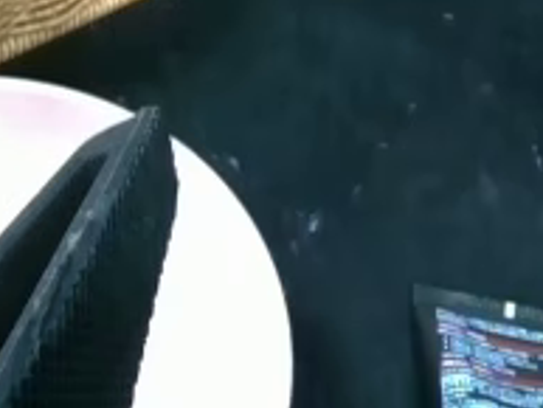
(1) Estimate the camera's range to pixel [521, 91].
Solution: 0.366 metres
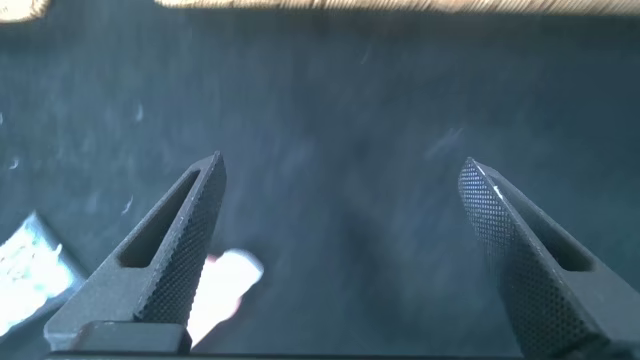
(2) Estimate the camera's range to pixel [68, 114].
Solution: 0.247 metres
